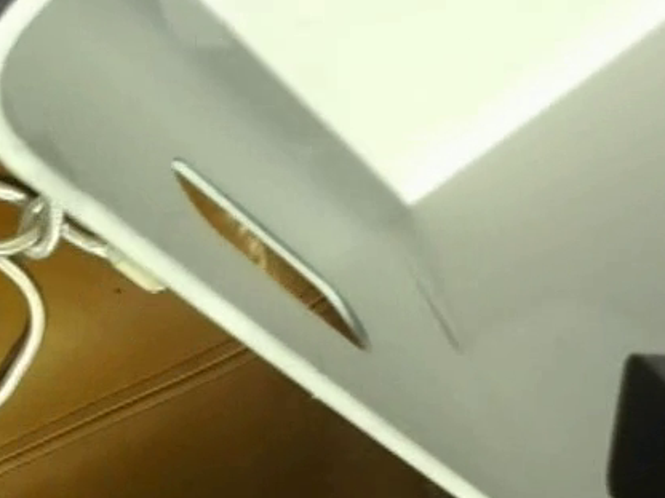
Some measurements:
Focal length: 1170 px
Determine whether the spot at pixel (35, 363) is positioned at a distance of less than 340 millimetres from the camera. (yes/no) No.
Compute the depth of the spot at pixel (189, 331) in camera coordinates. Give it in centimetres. Looks like 52.2 centimetres.
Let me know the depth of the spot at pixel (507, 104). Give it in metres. Approximately 0.491 metres.
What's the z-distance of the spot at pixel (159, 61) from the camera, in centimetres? About 37.5 centimetres from the camera.
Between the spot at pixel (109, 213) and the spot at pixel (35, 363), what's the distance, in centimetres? Roughly 29.9 centimetres in a straight line.
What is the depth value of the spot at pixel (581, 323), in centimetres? The depth is 44.6 centimetres.
